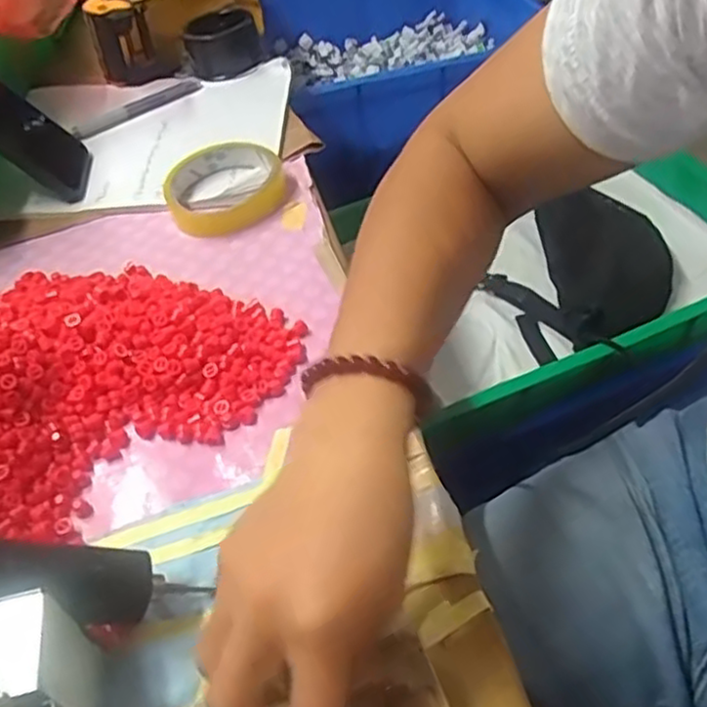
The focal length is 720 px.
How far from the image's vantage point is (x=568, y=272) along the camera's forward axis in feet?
2.849

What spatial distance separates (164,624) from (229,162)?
0.386 m

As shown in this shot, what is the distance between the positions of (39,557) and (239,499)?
10.9 centimetres

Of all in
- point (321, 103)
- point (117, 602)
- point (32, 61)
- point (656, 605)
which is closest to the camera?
point (117, 602)

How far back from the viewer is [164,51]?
758 mm

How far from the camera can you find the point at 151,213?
583 millimetres

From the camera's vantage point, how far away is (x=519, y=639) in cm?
36.8

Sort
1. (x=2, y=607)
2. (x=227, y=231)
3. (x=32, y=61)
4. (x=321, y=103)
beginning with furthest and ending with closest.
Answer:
(x=321, y=103), (x=32, y=61), (x=227, y=231), (x=2, y=607)

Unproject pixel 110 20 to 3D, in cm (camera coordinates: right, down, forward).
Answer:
(-23.6, -32.3, 69.6)

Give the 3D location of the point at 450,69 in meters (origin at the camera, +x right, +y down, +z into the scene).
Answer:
(0.147, -0.430, 1.084)

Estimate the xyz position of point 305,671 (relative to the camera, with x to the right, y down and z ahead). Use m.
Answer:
(-0.017, 0.109, 0.245)

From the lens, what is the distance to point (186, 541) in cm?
37.7

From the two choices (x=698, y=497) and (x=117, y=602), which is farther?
(x=698, y=497)

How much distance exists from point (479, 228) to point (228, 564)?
0.204m

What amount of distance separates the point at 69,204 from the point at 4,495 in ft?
0.966

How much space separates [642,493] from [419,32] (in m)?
1.247

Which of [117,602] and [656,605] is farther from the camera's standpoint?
[656,605]

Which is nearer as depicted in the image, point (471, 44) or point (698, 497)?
point (698, 497)

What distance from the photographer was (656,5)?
25.6 centimetres

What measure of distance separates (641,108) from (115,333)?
1.059 ft

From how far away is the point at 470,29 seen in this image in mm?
1391

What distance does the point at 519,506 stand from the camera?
1.459ft

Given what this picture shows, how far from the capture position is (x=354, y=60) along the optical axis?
132.3 centimetres
